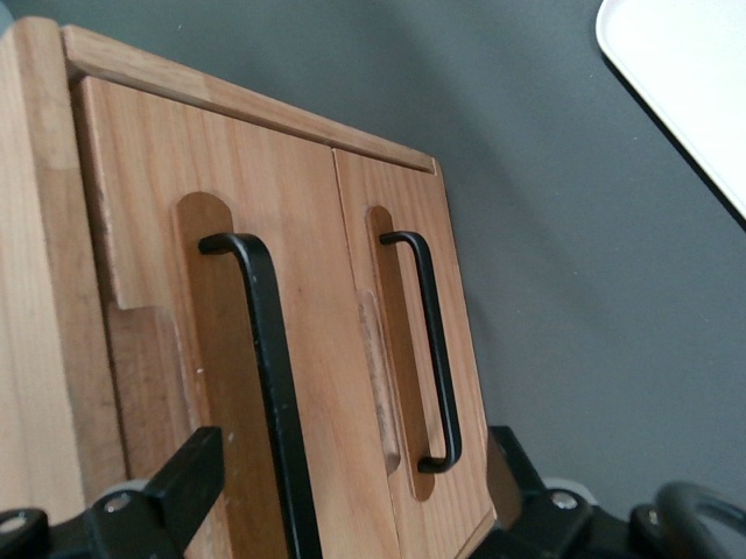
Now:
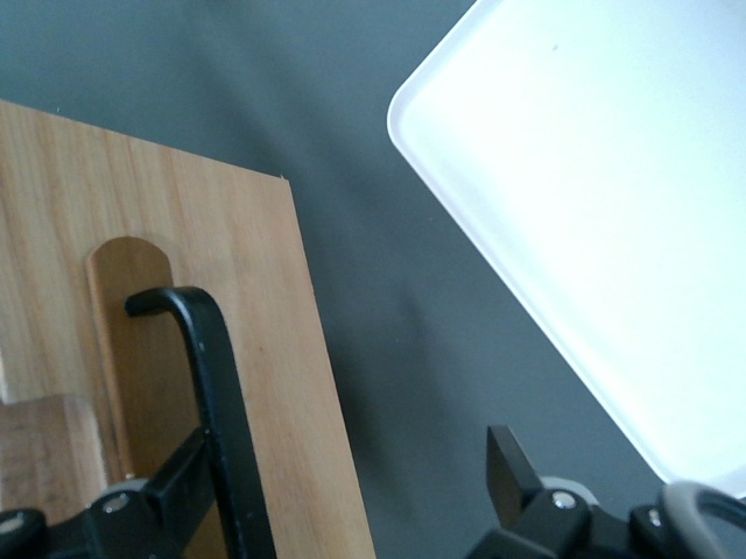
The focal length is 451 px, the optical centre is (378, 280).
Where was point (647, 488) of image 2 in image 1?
out of view
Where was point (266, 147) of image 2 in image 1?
[430, 55]
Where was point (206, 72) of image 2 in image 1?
out of view
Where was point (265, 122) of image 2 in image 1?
[431, 27]
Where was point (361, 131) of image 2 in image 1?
[557, 33]
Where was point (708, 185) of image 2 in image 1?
out of view
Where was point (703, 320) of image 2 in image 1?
out of view
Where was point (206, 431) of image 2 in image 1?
on the gripper
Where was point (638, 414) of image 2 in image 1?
out of view
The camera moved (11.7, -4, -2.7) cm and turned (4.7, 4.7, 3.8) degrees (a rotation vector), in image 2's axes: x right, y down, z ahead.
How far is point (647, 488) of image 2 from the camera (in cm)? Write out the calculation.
Match in image 1: out of view, so can't triangulate
Depth by eye ≈ 32.3 cm
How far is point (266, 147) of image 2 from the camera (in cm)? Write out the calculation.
Match in image 1: (430, 55)
Lens distortion: small
With the camera's turn undone = (430, 55) rotated by (-4.7, -4.7, -3.8) degrees = (378, 99)
Parallax in x = 378 - 266 = 112 px
Pixels from centre = 378 - 378 = 0 px
Depth = (focal length · move right - pixels from centre · move ahead) / parallax = (451 · 11.7 - 0 · (-2.7)) / 112 = (5276.7 - 0) / 112 = 5276.7 / 112 = 47.1 cm
